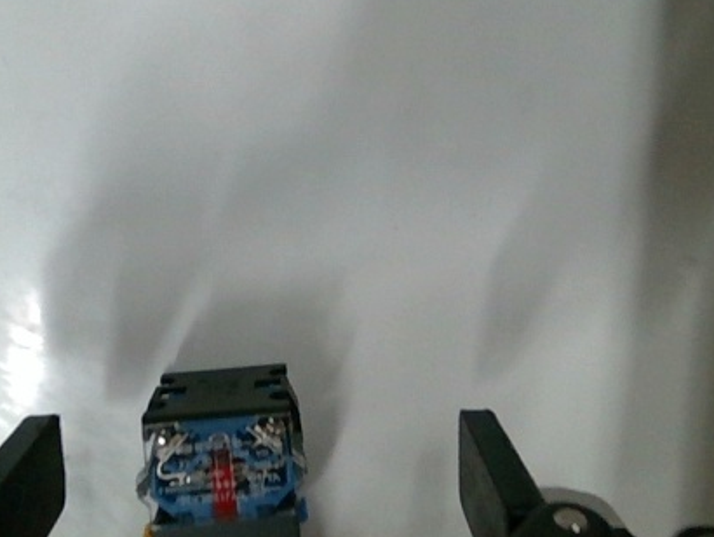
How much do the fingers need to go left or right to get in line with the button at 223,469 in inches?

0.3 inches to the left

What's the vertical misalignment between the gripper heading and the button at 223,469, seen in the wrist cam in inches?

0.1 inches down

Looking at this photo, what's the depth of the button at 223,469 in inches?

5.8 inches

